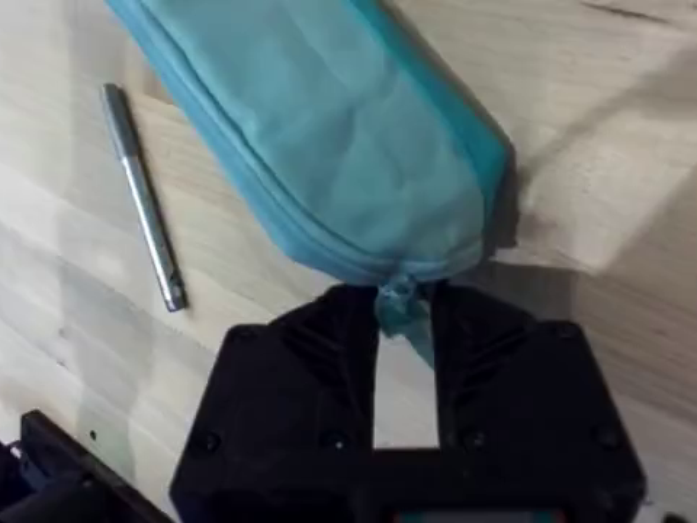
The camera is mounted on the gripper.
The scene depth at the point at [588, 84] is 19.0 centimeters.
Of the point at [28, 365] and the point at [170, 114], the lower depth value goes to the point at [170, 114].
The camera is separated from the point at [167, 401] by 37.3 centimeters.
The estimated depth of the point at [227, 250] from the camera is 31.3 centimeters.
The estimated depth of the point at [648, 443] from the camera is 20.3 centimeters.
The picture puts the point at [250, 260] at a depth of 30.4 centimeters.
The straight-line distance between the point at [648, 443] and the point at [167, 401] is 29.6 centimeters.
